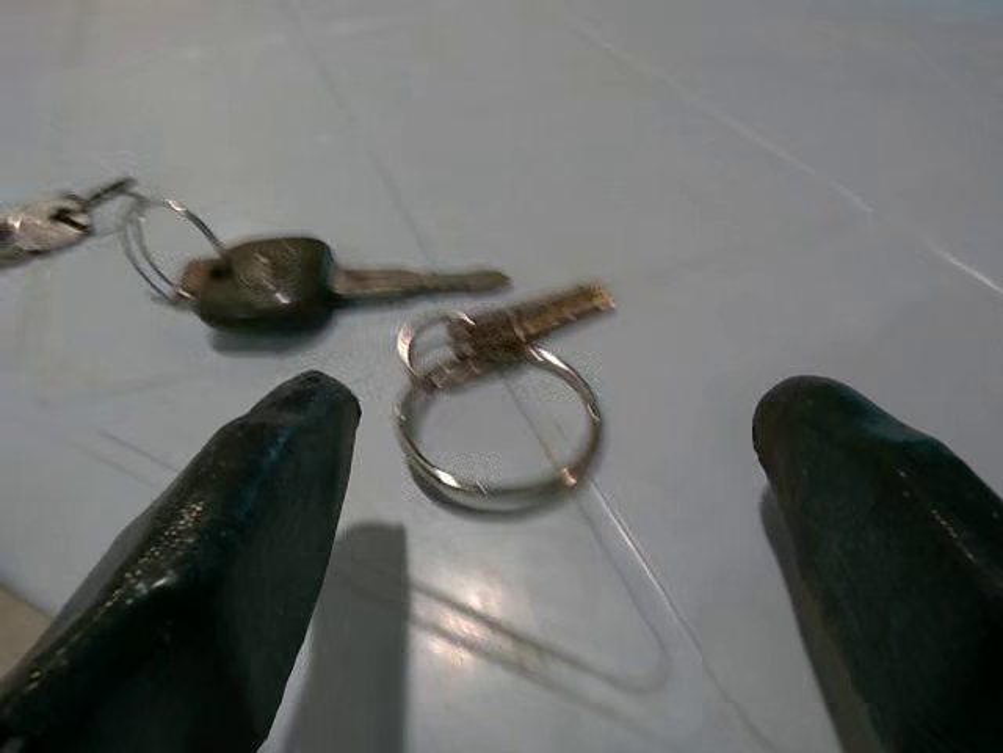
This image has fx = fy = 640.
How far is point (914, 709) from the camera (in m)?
0.07
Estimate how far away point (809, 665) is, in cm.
10.1
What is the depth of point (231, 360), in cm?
16.6
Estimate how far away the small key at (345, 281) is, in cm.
18.3
